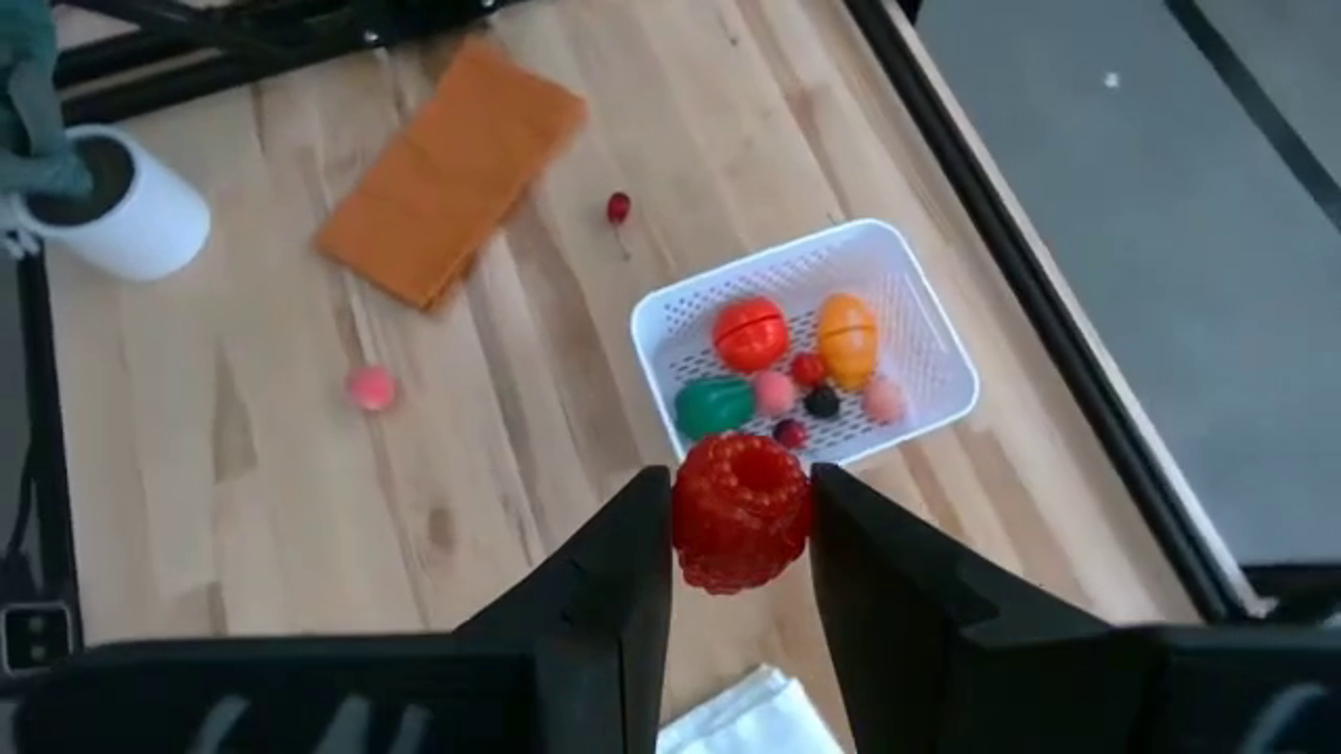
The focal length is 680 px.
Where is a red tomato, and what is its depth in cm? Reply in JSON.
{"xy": [751, 323], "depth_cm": 47.3}
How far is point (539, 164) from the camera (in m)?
0.567
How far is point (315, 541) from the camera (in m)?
0.482
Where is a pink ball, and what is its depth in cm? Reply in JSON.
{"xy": [776, 390], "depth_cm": 48.4}
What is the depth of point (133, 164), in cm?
49.3
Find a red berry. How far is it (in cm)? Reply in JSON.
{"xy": [742, 505], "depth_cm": 9.7}
